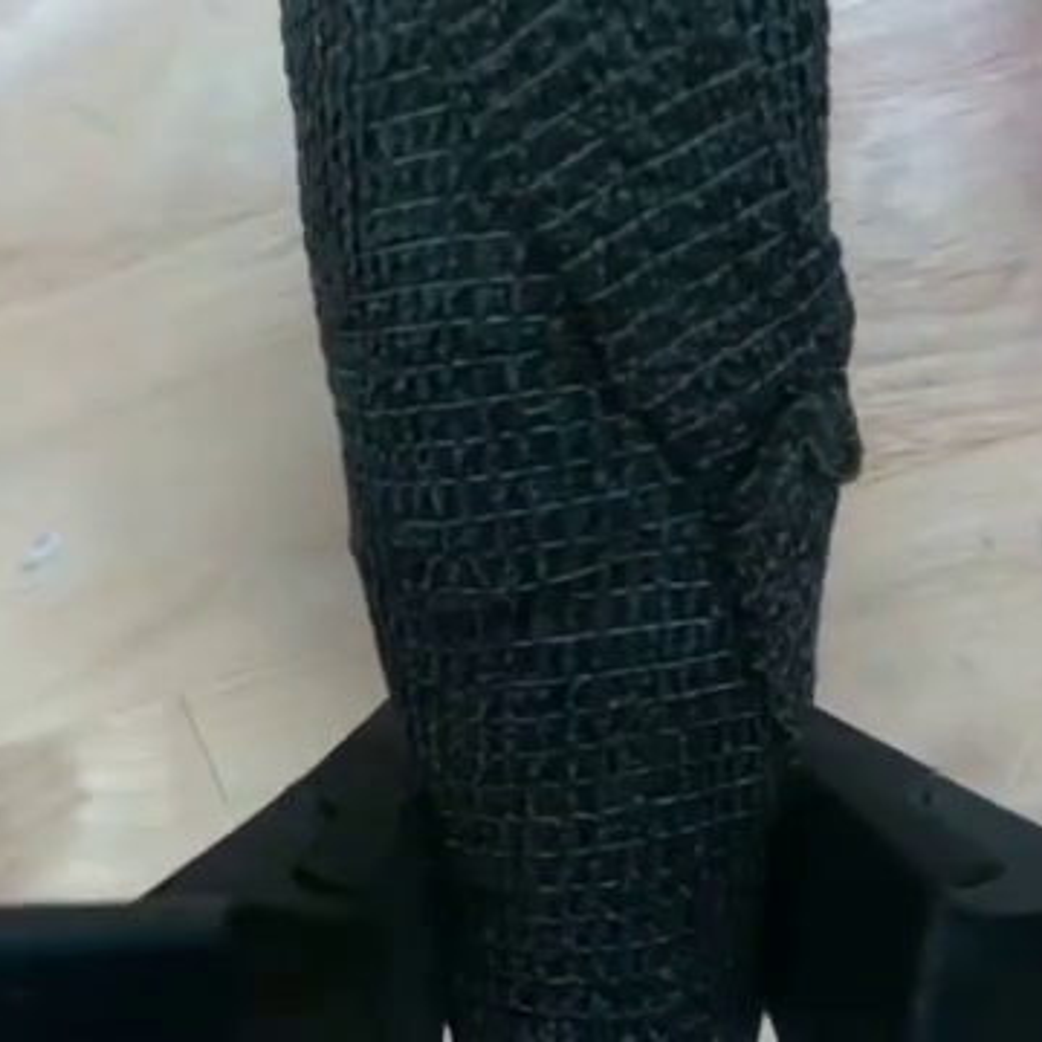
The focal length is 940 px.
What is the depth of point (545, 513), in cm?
6.7
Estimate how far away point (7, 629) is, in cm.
12.0
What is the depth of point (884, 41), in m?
0.097
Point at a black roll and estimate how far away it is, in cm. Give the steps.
Pixel: (571, 496)
Endpoints: (353, 533), (838, 495)
Size in the image = sqrt((838 - 353)^2 + (533 - 495)^2) = 486 px
True size: about 3.7 cm
Depth = focal length * true size / size in the image = 940 * 3.7 / 486 = 7.2 cm
